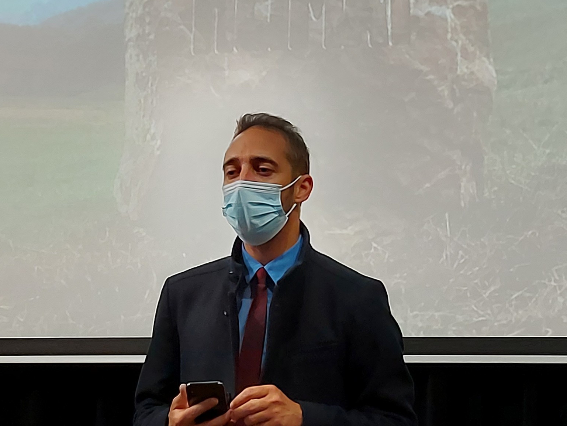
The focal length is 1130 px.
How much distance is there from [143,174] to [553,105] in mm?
1336

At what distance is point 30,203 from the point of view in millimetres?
3836

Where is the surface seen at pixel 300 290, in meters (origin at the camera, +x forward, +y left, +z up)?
(2.10, -0.03, -0.14)

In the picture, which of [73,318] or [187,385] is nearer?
[187,385]

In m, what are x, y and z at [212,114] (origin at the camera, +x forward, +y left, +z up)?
(3.71, 0.23, 0.32)

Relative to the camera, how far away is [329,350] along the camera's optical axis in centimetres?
207

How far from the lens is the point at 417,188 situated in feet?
11.5

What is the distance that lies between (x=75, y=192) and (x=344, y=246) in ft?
3.06

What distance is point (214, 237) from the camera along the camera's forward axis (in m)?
3.66

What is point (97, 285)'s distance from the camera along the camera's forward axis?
12.3 ft

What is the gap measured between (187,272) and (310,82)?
1.55 meters

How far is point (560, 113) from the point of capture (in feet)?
11.3

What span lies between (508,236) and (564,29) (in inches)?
26.3

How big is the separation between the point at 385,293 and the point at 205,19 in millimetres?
1777

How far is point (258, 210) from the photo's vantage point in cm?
222

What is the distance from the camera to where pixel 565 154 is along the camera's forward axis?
342 centimetres

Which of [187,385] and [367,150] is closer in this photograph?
[187,385]

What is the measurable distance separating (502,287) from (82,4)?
1.71m

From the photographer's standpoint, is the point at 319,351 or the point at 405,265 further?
the point at 405,265

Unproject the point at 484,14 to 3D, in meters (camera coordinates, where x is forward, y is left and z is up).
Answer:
(3.55, -0.63, 0.63)

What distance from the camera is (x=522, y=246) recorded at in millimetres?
3417
